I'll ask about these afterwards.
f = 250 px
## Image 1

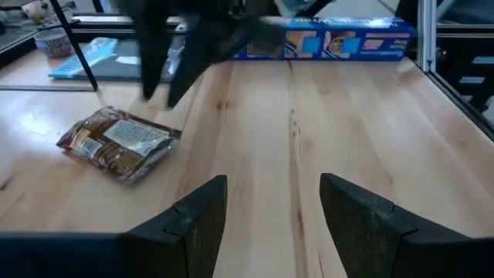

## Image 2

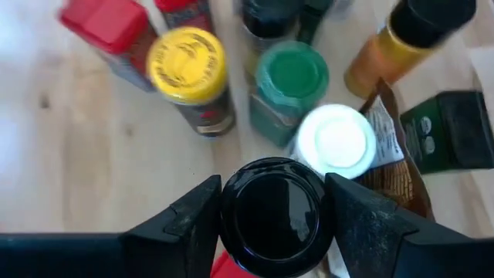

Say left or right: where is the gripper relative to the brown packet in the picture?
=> left
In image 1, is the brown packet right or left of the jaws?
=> left
